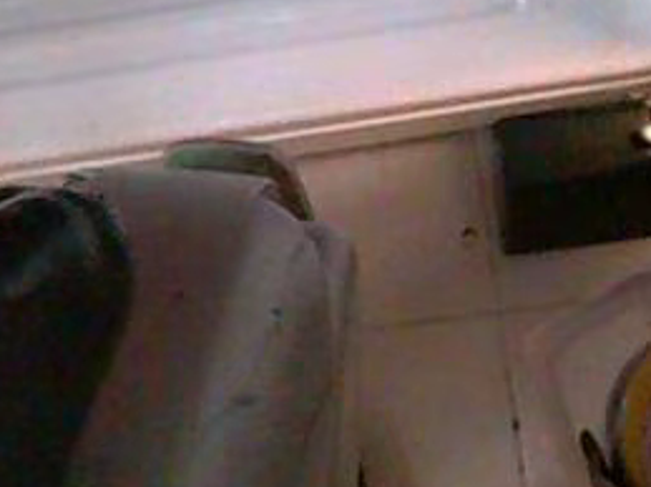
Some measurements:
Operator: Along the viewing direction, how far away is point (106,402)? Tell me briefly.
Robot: Looking through the camera, point (106,402) is about 10.6cm away.
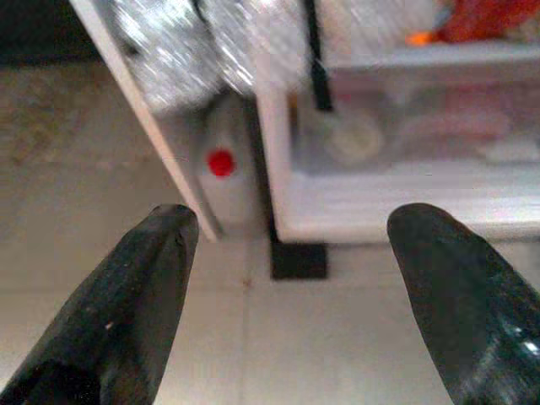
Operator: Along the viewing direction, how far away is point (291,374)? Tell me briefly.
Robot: Looking through the camera, point (291,374) is about 60.8cm away.
